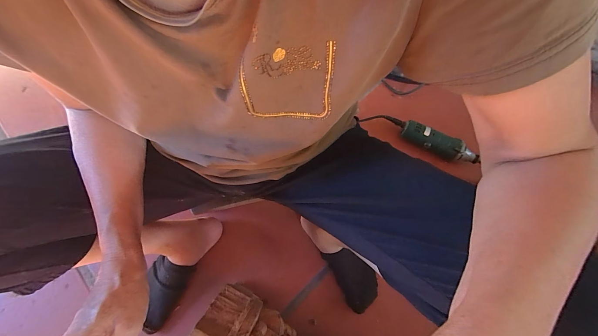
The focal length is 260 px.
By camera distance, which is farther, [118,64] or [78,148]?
[78,148]

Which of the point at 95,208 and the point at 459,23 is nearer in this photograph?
the point at 459,23

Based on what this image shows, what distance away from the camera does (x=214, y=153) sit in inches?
11.72

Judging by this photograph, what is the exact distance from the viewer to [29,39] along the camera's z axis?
182 mm

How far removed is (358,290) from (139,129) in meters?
0.478

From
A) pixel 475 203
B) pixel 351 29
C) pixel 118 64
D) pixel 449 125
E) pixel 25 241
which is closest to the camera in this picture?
pixel 351 29

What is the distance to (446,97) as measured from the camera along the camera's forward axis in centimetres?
73.5

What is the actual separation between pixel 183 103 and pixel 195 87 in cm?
2.4

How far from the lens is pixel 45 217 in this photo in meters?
0.307

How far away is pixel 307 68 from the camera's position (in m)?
0.210

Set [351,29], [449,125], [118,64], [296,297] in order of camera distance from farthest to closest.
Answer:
1. [449,125]
2. [296,297]
3. [118,64]
4. [351,29]

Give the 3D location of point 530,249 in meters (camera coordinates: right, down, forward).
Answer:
(0.137, 0.048, 0.153)

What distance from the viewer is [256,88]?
0.707ft

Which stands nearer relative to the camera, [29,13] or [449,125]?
[29,13]

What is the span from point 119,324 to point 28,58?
229mm

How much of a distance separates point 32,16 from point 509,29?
0.298 m

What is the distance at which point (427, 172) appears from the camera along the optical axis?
0.999ft

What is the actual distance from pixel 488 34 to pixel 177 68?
0.212 metres

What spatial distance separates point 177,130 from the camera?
10.69 inches

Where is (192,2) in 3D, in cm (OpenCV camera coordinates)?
(-6.9, -10.7, 16.7)

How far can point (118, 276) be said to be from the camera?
25.2 centimetres

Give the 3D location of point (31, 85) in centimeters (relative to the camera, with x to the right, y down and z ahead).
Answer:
(-73.8, -22.7, 71.1)

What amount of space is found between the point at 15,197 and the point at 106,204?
0.357 ft
